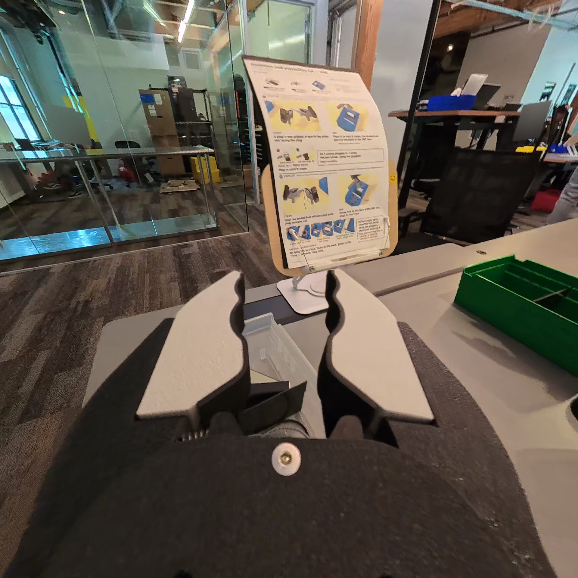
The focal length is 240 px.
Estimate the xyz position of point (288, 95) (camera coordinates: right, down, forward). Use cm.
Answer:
(-0.2, -38.7, 48.6)

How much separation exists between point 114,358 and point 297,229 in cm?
45.9

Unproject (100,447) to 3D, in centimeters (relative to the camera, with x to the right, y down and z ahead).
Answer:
(-4.2, 3.5, 5.4)

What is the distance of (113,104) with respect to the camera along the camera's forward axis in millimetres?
4449

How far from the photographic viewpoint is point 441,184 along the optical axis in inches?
64.45

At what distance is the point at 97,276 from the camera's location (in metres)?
2.142

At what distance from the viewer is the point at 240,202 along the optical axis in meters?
4.197

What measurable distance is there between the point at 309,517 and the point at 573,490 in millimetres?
520

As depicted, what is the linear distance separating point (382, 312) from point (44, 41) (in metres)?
7.110

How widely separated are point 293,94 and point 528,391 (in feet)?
2.362

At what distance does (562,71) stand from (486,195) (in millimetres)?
6782

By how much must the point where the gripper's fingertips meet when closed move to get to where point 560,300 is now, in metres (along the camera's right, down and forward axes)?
(0.669, 0.036, 0.452)

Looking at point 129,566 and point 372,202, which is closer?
point 129,566

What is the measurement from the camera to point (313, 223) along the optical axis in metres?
0.522

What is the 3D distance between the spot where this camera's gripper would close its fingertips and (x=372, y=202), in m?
0.508

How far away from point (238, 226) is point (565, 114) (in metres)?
4.306

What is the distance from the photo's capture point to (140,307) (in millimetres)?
1787

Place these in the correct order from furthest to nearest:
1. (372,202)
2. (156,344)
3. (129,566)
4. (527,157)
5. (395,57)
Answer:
(395,57), (527,157), (372,202), (156,344), (129,566)

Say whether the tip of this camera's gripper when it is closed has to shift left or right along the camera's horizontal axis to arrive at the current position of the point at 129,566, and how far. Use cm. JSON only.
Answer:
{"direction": "left", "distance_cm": 2.3}

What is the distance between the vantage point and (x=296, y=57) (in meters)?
3.587

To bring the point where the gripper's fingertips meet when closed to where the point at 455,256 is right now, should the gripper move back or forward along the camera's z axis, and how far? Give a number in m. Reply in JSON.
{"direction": "forward", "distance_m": 0.748}

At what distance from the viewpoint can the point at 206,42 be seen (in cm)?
383.0

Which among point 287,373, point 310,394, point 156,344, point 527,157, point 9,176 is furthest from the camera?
point 9,176

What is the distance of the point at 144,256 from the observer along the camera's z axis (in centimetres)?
247.3

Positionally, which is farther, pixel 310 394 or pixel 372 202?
pixel 372 202

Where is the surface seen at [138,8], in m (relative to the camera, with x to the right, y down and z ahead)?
(-2.499, -4.669, 4.038)

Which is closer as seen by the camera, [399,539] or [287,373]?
[399,539]
